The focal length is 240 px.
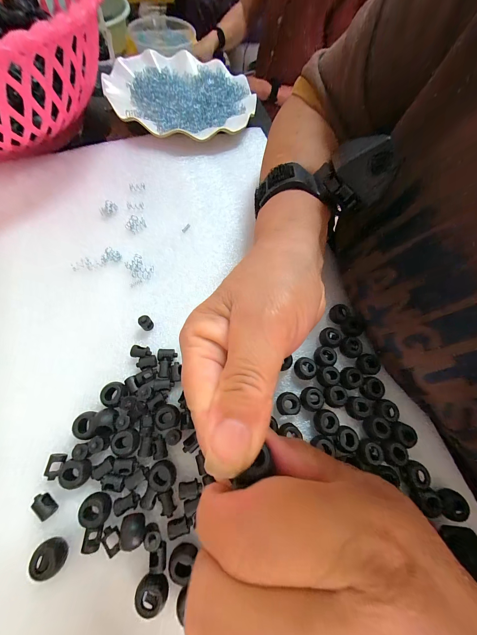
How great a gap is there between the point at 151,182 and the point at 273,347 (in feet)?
0.819

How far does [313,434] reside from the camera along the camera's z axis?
7.01 inches

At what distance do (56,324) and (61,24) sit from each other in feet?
0.819

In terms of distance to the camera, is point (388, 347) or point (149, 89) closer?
point (388, 347)

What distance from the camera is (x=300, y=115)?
0.205 meters

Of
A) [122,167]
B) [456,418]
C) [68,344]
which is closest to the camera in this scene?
[456,418]

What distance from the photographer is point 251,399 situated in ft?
0.291

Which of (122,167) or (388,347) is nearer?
(388,347)

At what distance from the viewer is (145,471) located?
15.8 centimetres

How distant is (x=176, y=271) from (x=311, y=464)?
0.187 m

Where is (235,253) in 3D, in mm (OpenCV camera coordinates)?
(-3, -64, 237)

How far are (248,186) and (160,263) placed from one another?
0.141m

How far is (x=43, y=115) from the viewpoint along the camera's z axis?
226mm

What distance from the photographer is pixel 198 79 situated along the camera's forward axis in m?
0.349

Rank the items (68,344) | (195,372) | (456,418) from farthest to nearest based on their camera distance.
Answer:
(68,344) > (456,418) > (195,372)

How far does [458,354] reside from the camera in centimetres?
15.8

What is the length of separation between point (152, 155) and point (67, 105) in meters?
0.085

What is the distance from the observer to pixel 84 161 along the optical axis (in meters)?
0.267

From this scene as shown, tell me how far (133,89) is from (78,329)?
32.3cm

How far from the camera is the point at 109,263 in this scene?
218 millimetres

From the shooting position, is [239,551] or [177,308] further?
[177,308]

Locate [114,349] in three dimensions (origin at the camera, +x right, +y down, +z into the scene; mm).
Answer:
(-102, 26, 194)

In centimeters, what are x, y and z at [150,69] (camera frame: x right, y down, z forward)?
(-12.1, -34.1, 32.5)
